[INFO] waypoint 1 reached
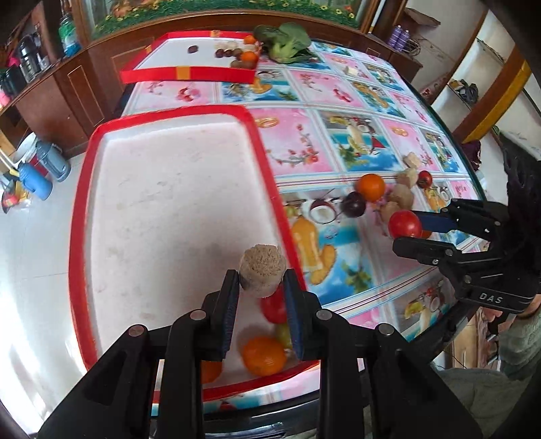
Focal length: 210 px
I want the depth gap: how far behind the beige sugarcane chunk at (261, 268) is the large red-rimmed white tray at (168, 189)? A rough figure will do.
4 in
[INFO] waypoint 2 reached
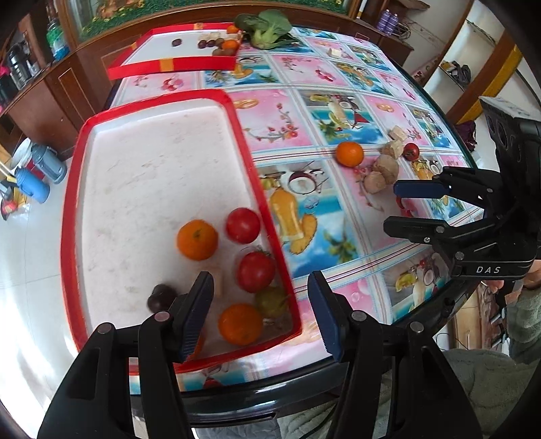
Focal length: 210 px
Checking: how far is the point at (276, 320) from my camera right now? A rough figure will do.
6 in
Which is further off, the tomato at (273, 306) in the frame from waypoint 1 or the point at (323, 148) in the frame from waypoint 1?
the point at (323, 148) in the frame from waypoint 1
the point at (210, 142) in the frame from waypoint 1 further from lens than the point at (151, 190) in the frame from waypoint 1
yes
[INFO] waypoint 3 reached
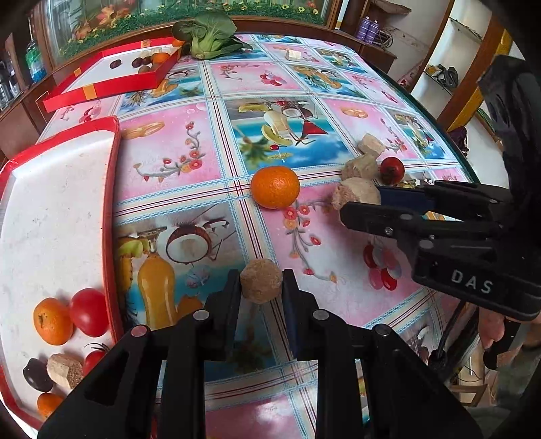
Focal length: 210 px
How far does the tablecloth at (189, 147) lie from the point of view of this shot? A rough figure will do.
7 in
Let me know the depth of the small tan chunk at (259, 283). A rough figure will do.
4 in
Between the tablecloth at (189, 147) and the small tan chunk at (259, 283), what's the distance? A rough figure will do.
6 in
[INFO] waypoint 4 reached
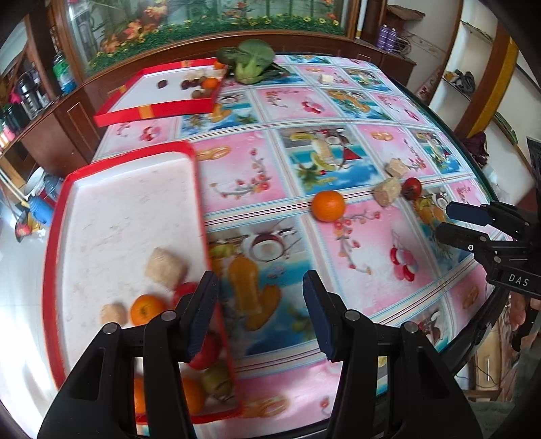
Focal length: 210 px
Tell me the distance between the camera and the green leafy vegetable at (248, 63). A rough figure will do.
13 in
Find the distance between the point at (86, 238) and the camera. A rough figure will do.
7 in
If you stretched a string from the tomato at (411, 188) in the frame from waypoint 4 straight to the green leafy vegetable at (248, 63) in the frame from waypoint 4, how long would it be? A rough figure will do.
15 in
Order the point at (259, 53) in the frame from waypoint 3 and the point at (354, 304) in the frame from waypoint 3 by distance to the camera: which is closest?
the point at (354, 304) in the frame from waypoint 3
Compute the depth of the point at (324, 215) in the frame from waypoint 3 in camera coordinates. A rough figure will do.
7 in
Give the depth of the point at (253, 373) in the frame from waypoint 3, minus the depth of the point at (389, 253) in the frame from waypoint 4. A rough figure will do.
-4 in
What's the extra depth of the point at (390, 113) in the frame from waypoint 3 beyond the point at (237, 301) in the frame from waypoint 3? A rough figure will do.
8 in
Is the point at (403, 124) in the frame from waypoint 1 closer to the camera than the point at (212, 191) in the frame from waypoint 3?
no
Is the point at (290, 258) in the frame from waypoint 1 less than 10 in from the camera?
yes
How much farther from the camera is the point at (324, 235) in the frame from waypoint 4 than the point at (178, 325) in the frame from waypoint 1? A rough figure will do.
5 in
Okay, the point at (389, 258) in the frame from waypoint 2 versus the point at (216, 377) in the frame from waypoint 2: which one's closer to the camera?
the point at (216, 377) in the frame from waypoint 2
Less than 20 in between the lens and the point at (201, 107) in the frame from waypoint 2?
yes
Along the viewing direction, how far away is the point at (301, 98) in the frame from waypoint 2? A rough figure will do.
11 in
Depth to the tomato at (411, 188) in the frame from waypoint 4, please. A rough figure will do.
9 in
